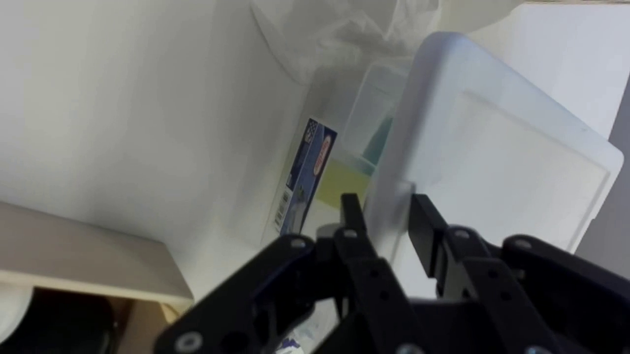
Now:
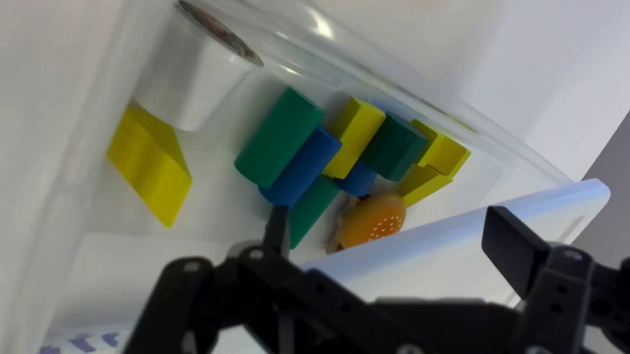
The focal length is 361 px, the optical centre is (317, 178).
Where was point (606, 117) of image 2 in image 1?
[610, 95]
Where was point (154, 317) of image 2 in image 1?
on the gripper
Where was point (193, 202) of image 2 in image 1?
hidden
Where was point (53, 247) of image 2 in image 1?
hidden
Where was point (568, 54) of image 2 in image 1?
[571, 54]
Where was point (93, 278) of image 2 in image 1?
hidden
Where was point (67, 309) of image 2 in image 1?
hidden
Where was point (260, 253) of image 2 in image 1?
on the gripper
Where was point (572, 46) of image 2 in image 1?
[572, 48]
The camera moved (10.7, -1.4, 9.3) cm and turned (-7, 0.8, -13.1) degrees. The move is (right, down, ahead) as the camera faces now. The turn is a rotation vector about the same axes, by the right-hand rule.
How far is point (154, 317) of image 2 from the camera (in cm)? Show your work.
Match in image 1: it moves with the camera, so can't triangulate
Depth ≈ 8.8 cm
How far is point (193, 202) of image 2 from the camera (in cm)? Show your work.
Match in image 1: hidden, so can't triangulate
Depth ≈ 24.7 cm
